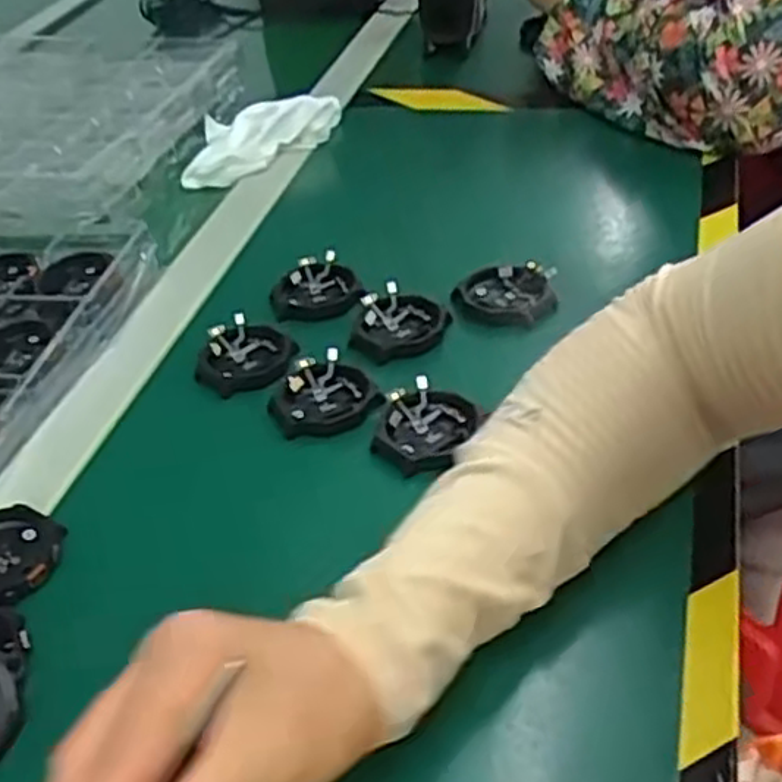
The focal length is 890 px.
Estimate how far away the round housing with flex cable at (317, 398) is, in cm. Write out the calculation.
Edges: (355, 366), (286, 438)
Physical size: about 5.0 cm
Size in pixels = sqrt((355 - 286)^2 + (438 - 366)^2) = 100 px
Depth = focal length * physical size / size in pixels = 890 * 5.0 / 100 = 44.5 cm
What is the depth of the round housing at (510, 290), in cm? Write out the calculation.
Edges: (453, 303), (554, 290)
Physical size: about 5.7 cm
Size in pixels = sqrt((554 - 453)^2 + (303 - 290)^2) = 102 px
Depth = focal length * physical size / size in pixels = 890 * 5.7 / 102 = 49.7 cm
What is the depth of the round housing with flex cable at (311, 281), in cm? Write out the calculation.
Edges: (270, 291), (363, 291)
Physical size: about 5.5 cm
Size in pixels = 363 - 270 = 93 px
Depth = focal length * physical size / size in pixels = 890 * 5.5 / 93 = 52.6 cm
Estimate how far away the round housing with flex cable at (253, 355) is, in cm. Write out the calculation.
Edges: (207, 331), (282, 377)
Physical size: about 4.7 cm
Size in pixels = sqrt((282 - 207)^2 + (377 - 331)^2) = 88 px
Depth = focal length * physical size / size in pixels = 890 * 4.7 / 88 = 47.5 cm
